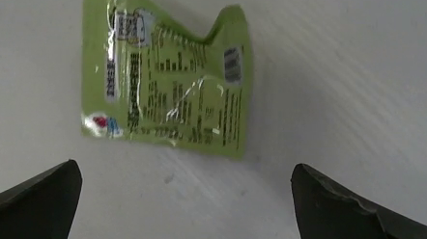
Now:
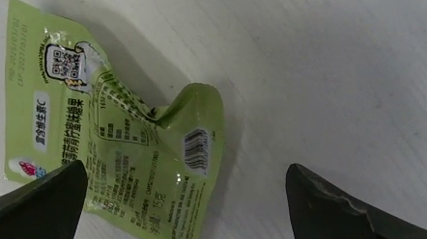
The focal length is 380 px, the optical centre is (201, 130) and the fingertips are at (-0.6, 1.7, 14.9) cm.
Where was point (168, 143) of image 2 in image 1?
[213, 60]
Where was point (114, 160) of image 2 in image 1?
[172, 89]
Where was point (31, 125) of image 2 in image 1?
[103, 82]
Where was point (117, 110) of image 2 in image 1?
[172, 45]
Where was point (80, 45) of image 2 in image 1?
[137, 11]
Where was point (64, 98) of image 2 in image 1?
[127, 54]
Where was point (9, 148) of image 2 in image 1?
[85, 108]
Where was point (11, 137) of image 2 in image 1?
[86, 98]
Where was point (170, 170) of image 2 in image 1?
[214, 86]
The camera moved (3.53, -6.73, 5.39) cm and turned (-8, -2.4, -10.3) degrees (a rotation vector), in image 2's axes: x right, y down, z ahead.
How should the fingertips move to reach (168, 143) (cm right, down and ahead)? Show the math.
Match in image 1: (213, 60)
Lens distortion: small
Without the rotation = (213, 60) rotated by (8, 2.4, 10.3) degrees = (247, 8)
Parallax in y = 8 - 143 = -135 px
Pixels from centre = 8 - 130 = -122 px
Depth = (focal length * move down - pixels from centre * move ahead) / parallax = (380 * (-6.73) - (-122) * 5.39) / (-135) = (-2557.4 - (-657.58)) / (-135) = -1899.82 / (-135) = 14.1 cm
Right of the camera = (x - centre x) * depth / focal length = (168 - 201) * 14.1 / 380 = -1.2 cm
Down from the camera = (y - centre y) * depth / focal length = (143 - 130) * 14.1 / 380 = 0.5 cm
From the fingertips = (right, down, depth) - fingertips = (-1.2, 0.5, 14.1) - (-0.6, 1.7, 14.9) = (-0.6, -1.2, -0.8) cm
Would the fingertips close on that exact spot? maybe
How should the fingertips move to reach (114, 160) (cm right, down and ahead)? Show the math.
Match in image 1: (172, 89)
Lens distortion: small
Without the rotation = (172, 89) rotated by (8, 2.4, 10.3) degrees = (200, 31)
Parallax in y = 31 - 160 = -129 px
Pixels from centre = 31 - 130 = -99 px
Depth = (focal length * move down - pixels from centre * move ahead) / parallax = (380 * (-6.73) - (-99) * 5.39) / (-129) = (-2557.4 - (-533.61)) / (-129) = -2023.79 / (-129) = 15.7 cm
Right of the camera = (x - centre x) * depth / focal length = (114 - 201) * 15.7 / 380 = -3.6 cm
Down from the camera = (y - centre y) * depth / focal length = (160 - 130) * 15.7 / 380 = 1.2 cm
From the fingertips = (right, down, depth) - fingertips = (-3.6, 1.2, 15.7) - (-0.6, 1.7, 14.9) = (-3.0, -0.5, 0.8) cm
Would the fingertips close on that exact spot? maybe
